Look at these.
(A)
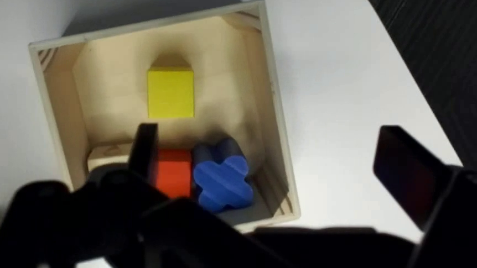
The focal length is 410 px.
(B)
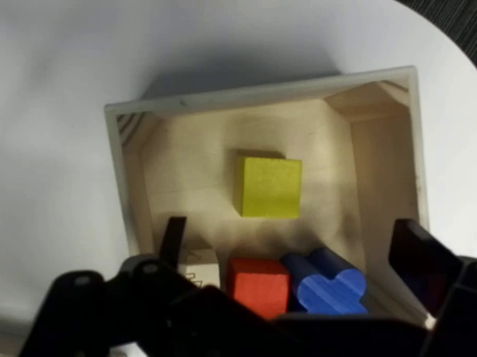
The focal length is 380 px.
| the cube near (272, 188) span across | 1.2 inches |
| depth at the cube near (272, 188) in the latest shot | 7.6 inches |
